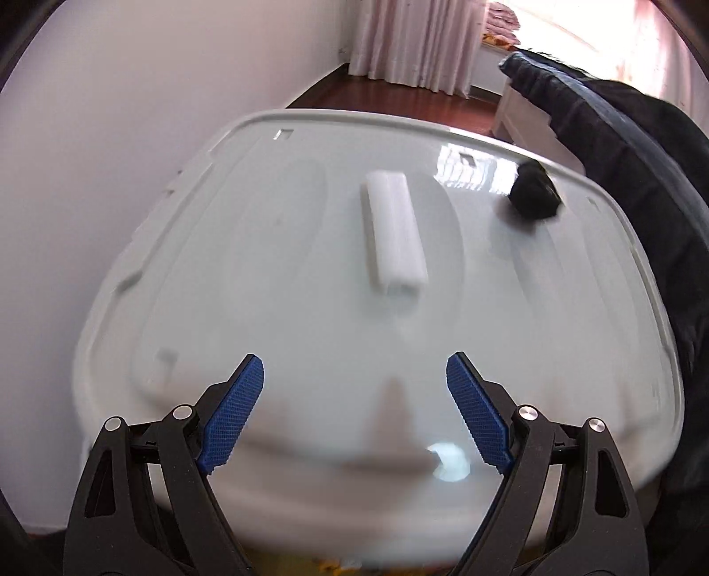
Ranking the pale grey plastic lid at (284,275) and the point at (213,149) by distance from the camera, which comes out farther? point at (213,149)
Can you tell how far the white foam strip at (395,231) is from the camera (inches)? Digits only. 7.2
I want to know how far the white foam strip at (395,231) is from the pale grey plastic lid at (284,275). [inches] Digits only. 3.2
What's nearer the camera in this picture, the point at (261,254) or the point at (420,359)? point at (420,359)
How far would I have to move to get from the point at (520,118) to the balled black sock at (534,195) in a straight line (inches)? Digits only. 40.1
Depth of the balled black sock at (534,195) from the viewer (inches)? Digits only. 7.1
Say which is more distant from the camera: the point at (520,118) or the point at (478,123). point at (478,123)
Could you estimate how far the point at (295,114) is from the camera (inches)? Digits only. 11.5
